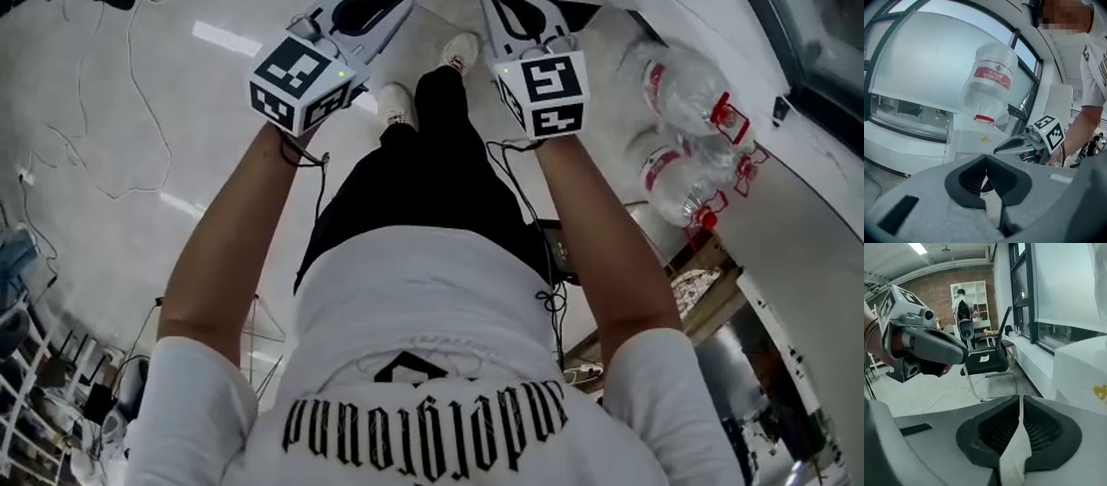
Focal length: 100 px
1. Pixel [1026, 303] or pixel [1080, 355], farther from camera?
pixel [1026, 303]
2. Find the difference in distance from the camera, pixel [995, 302] versus pixel [1001, 259]. Use meters. Digits only.
1.26
3. From the camera's point of view, is pixel [1030, 350] or pixel [964, 274] farther away?
pixel [964, 274]
4. What depth would a depth sensor at the camera report for pixel [959, 406]? Use meters. Digits only.
1.25
